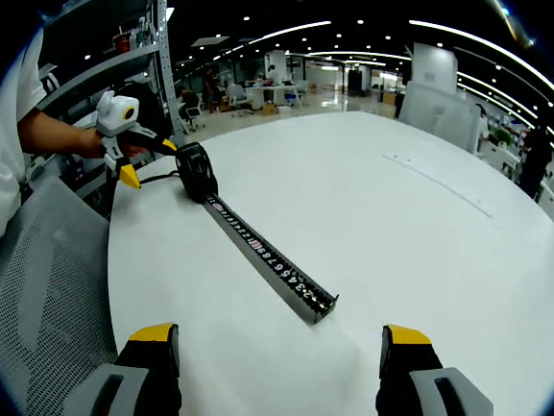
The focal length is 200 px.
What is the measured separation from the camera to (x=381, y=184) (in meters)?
0.30

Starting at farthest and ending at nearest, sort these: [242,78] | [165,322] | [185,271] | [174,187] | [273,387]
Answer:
[242,78] → [174,187] → [185,271] → [165,322] → [273,387]

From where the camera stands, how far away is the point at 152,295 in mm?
169

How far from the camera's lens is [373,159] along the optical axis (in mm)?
381

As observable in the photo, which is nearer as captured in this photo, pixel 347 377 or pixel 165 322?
pixel 347 377

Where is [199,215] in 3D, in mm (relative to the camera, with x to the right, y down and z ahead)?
(-110, 10, 272)

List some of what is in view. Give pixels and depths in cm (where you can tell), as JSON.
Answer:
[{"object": "grey mesh chair", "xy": [43, 300]}, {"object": "blade", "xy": [267, 258], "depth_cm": 19.4}]

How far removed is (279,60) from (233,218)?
20.301 feet

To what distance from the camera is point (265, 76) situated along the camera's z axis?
4889 millimetres

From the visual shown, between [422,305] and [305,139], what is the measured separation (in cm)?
43.6

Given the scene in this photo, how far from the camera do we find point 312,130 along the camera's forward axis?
54.9 cm

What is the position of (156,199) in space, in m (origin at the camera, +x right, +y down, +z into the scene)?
(-0.219, -0.020, 0.327)

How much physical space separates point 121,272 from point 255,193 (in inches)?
8.70

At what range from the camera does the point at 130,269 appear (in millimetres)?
196

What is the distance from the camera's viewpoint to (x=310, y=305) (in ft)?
0.49

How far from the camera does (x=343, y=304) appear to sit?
0.516 ft

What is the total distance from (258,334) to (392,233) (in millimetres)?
188

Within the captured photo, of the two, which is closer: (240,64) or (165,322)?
(165,322)
